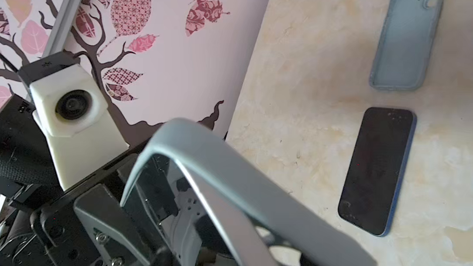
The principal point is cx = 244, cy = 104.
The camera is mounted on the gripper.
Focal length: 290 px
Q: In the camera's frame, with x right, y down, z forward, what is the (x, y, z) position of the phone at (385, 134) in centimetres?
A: (19.1, 4.6, 37.3)
